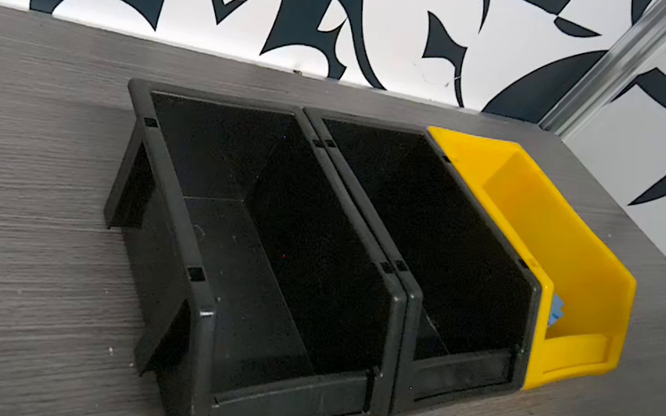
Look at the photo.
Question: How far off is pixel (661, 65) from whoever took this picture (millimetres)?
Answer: around 917 mm

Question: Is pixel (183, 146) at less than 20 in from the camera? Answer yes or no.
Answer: yes

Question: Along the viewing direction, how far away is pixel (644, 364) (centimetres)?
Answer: around 55.6 cm

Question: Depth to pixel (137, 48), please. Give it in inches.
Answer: around 17.8 in

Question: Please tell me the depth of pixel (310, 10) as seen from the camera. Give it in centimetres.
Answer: around 60.6 cm

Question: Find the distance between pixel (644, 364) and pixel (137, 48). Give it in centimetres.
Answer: around 53.4 cm

